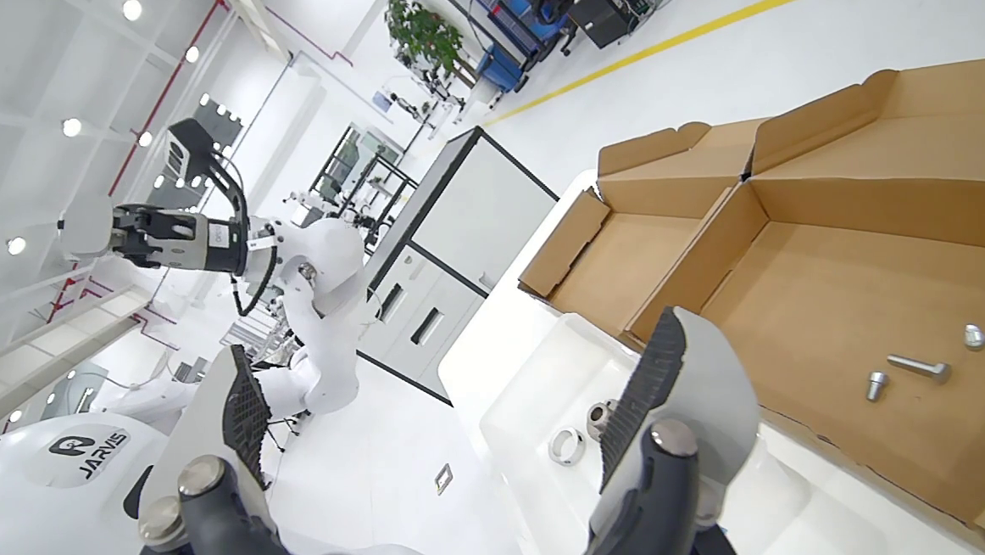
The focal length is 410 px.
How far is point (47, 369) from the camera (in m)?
4.602
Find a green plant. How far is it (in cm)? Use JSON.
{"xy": [421, 34], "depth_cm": 488.8}
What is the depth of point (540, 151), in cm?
360.6
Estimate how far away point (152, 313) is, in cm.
566.4
